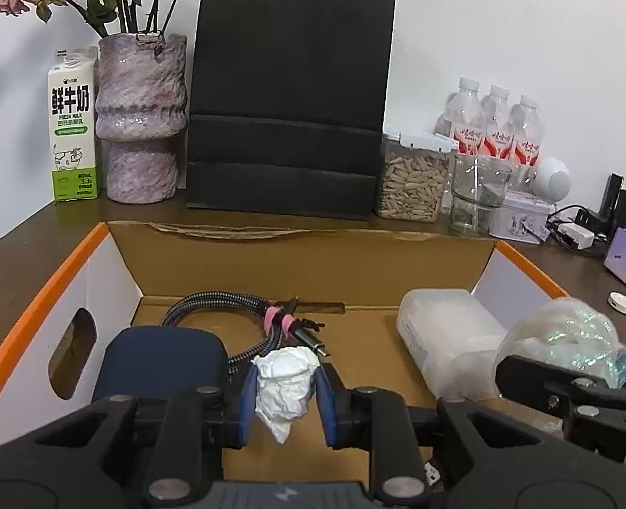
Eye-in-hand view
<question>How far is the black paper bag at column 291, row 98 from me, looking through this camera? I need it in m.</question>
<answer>I'd say 0.491 m.</answer>
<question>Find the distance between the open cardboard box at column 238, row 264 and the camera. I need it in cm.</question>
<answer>Approximately 30.4 cm.</answer>
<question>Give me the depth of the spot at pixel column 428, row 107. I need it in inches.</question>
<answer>The spot at pixel column 428, row 107 sits about 24.1 in away.</answer>
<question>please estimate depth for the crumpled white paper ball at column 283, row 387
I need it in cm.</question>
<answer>Around 12.9 cm.</answer>
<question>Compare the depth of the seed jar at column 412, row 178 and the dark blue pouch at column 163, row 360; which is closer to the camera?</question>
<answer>The dark blue pouch is closer to the camera.</answer>
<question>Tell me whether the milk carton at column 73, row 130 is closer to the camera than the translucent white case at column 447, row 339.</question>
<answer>no</answer>
